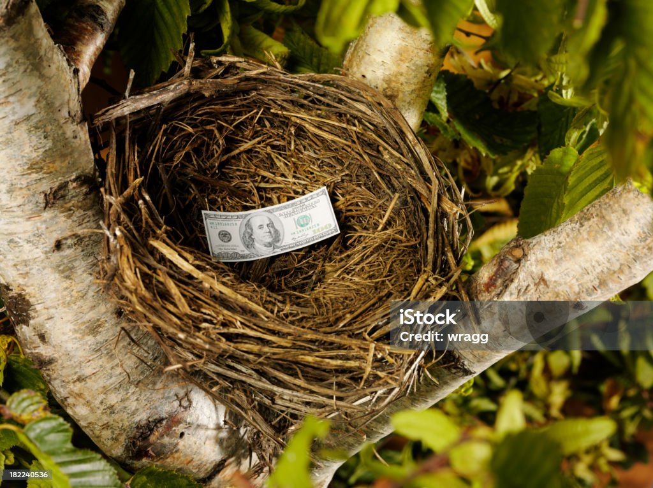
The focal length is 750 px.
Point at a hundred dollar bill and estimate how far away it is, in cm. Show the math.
Location: (271, 228)
Edge pixels: (208, 241), (335, 215)
Apparent span = √((335 - 208)² + (241 - 215)²) = 130 px
Physical span ≈ 6.0 cm
Distance = focal length × physical span / apparent span = 750 × 6.0 / 130 = 34.6 cm
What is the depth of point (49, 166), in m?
0.251
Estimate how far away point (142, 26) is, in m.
0.311
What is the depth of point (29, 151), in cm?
24.7
